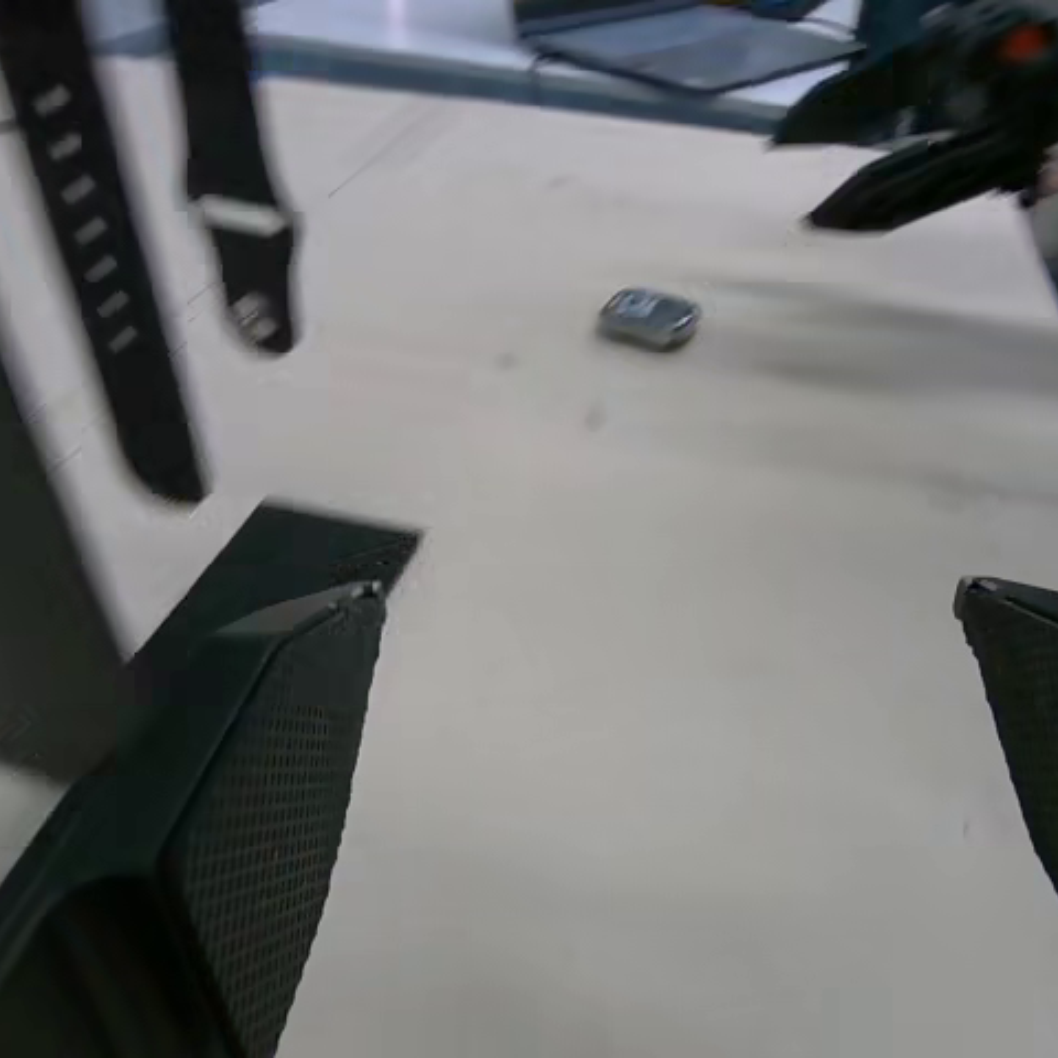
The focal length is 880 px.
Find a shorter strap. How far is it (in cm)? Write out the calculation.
Pixel: (239, 177)
Endpoints: (187, 186), (269, 166)
Size in pixels = √((269 − 187)² + (186 − 166)²) = 84 px
True size ≈ 1.6 cm
Distance from the camera = focal length × true size / size in pixels = 880 × 1.6 / 84 = 16.8 cm
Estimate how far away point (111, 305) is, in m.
0.146
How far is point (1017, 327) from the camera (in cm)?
43.6
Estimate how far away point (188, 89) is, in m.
0.161
